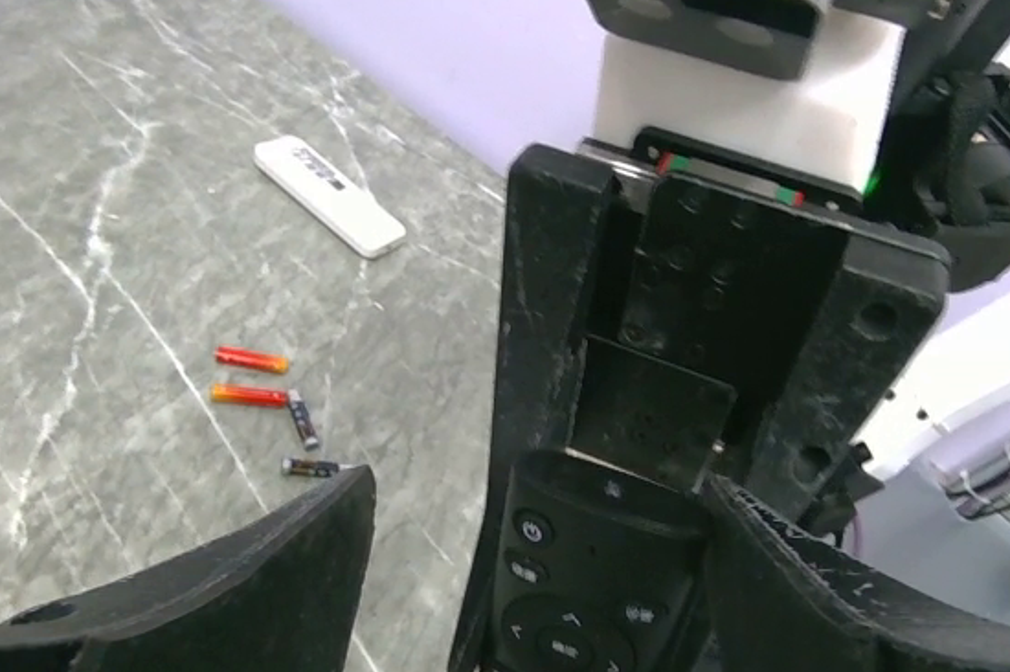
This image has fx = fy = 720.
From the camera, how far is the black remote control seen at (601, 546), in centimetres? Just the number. 13.9
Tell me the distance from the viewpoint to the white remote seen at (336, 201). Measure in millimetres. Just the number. 576
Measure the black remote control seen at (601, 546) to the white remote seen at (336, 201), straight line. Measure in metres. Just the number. 0.514
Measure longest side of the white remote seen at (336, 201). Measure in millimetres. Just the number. 133
